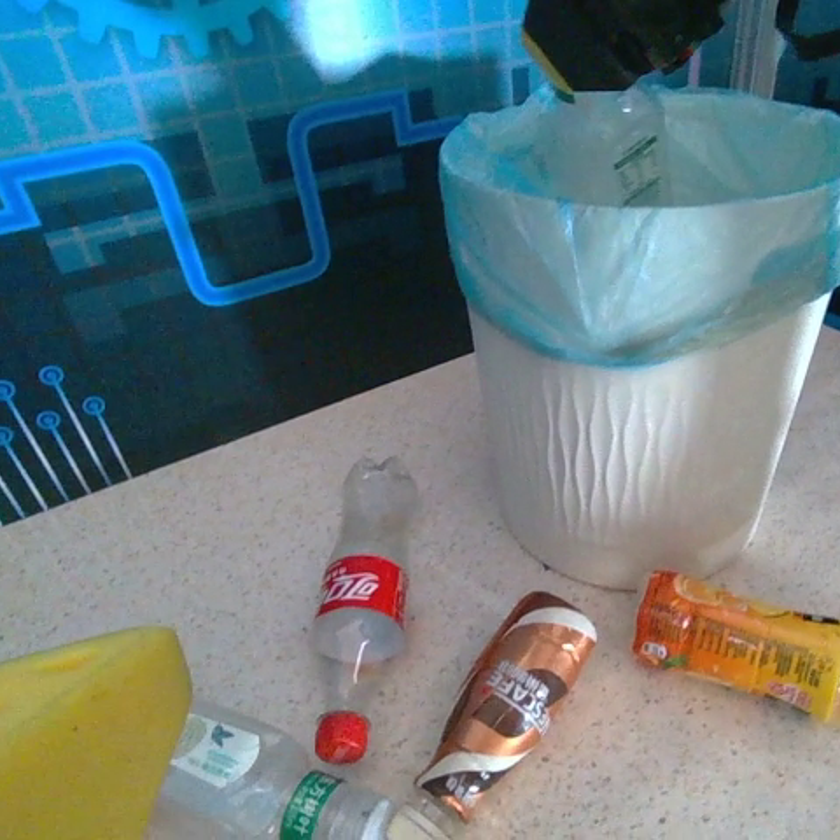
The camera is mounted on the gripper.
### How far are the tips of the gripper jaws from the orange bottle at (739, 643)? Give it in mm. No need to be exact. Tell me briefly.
359 mm in a straight line.

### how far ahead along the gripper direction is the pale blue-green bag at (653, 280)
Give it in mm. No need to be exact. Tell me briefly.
265 mm along the approach axis.

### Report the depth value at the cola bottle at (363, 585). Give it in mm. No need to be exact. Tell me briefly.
452 mm.

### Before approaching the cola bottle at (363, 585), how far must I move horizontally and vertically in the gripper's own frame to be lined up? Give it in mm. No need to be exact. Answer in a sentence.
It's 105 mm to the left and 231 mm down.

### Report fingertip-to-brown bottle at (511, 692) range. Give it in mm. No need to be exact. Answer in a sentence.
Distance is 323 mm.

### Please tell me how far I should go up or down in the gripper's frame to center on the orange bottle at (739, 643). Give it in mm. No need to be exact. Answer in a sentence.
Go 233 mm down.

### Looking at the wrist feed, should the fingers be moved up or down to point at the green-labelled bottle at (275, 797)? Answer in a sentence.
Go down.

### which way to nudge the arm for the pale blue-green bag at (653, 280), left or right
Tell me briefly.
right

